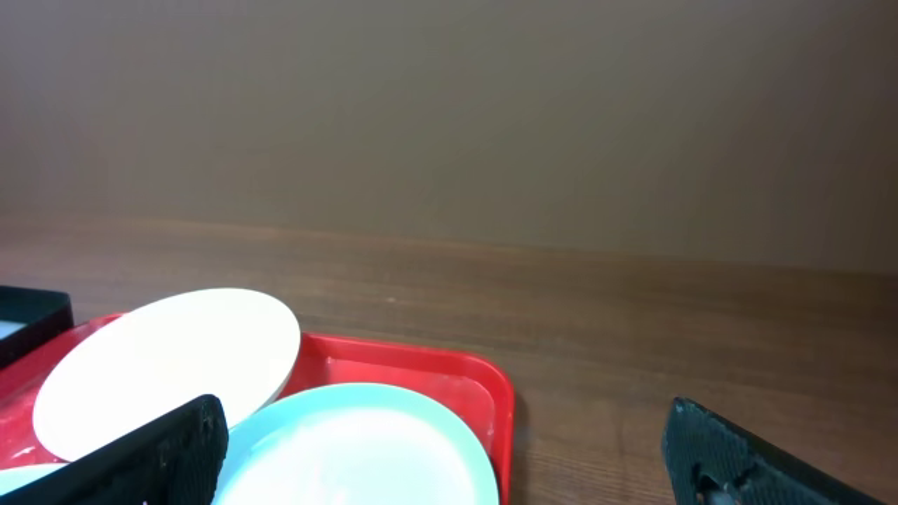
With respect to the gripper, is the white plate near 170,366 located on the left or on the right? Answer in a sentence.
Compared with the jaws, the white plate near 170,366 is off to the left.
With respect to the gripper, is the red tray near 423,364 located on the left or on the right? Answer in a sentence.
Compared with the jaws, the red tray near 423,364 is off to the left.
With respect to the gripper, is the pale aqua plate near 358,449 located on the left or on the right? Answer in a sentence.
Compared with the jaws, the pale aqua plate near 358,449 is off to the left.
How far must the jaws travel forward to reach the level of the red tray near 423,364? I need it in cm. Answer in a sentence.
To be level with the red tray near 423,364, the gripper must still advance 24.0 cm.
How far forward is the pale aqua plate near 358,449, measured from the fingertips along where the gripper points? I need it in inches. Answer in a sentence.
The along-axis distance from the fingertips to the pale aqua plate near 358,449 works out to 6.1 in.
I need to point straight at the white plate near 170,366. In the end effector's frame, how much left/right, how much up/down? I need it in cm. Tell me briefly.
Shift 23.6 cm to the left and 17.9 cm down.
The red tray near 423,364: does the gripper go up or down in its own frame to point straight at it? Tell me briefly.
You'd move down.
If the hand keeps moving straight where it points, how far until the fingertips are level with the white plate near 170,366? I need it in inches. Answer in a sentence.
Along where the gripper points, the separation between its tips and the white plate near 170,366 is 9.3 in.
